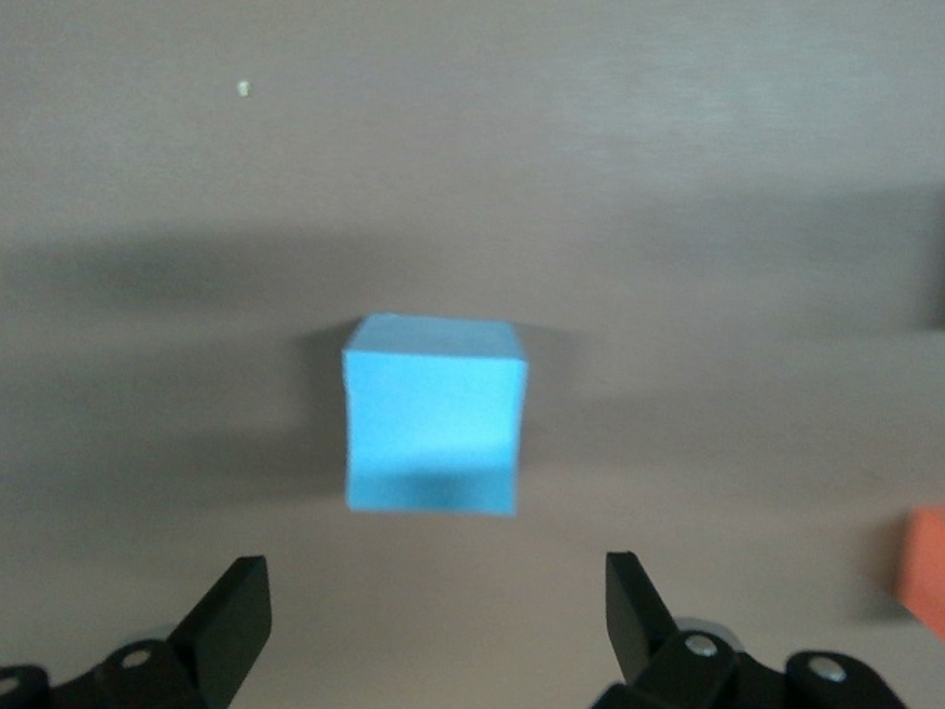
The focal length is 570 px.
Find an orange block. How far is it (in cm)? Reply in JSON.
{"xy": [920, 591], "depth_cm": 27.9}
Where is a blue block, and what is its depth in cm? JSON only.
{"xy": [434, 384], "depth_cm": 18.5}
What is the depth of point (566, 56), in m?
0.218
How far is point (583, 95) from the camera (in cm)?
22.2
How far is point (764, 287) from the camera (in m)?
0.247
